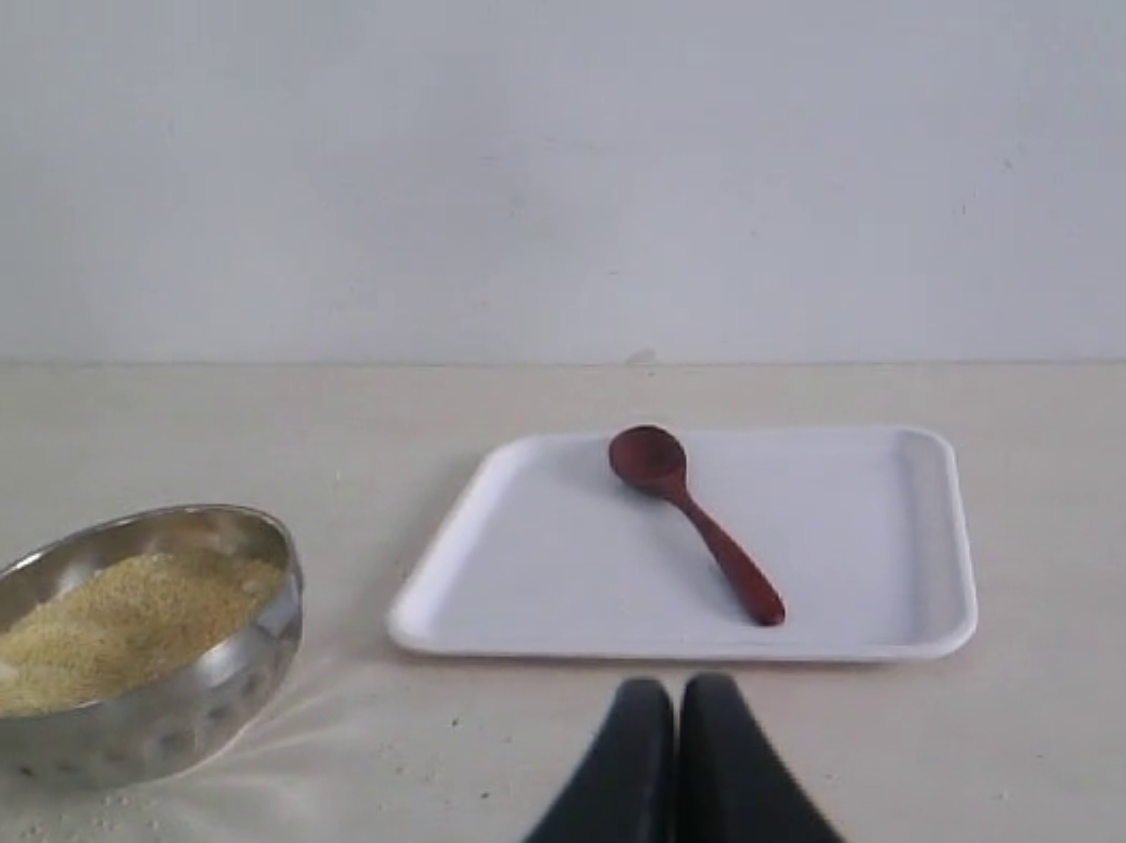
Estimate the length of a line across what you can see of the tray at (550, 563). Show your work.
Real size ≈ 26.1 cm
Edge pixels: (430, 544), (968, 544)
Size in the image = 968 − 430 = 538 px
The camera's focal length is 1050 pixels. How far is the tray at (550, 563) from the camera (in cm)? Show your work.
Depth = focal length × real size / size in the image = 1050 × 26.1 / 538 = 50.9 cm
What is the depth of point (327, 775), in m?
0.415
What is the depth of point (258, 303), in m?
0.771
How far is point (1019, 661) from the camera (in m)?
0.430
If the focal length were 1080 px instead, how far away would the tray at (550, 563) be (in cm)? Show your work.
Depth = focal length × real size / size in the image = 1080 × 26.1 / 538 = 52.4 cm
